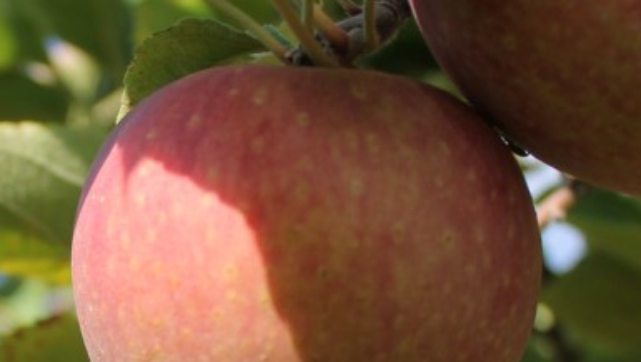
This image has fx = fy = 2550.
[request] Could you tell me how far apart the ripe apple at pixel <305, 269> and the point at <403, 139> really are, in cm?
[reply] Straight line: 2.6 centimeters.
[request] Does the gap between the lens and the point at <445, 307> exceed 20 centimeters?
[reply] Yes
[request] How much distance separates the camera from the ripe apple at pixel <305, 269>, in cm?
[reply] Estimated at 39.6 centimeters.
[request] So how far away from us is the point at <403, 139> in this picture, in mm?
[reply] It's roughly 397 millimeters from the lens.
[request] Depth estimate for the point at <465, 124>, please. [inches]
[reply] Roughly 16.0 inches.
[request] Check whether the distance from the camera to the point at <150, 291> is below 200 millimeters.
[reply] No
